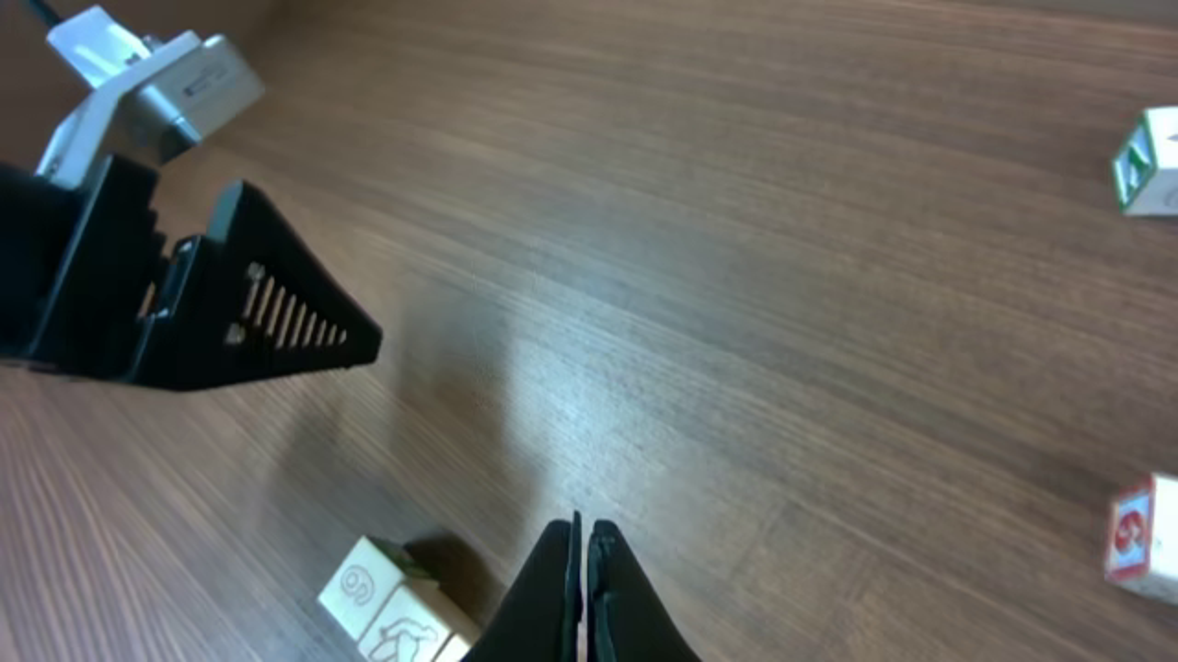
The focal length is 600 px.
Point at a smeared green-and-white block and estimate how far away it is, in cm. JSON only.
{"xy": [1147, 157], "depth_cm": 22.3}
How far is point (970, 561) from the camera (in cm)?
20.4
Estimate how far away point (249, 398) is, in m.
0.35
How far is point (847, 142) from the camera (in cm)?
30.0
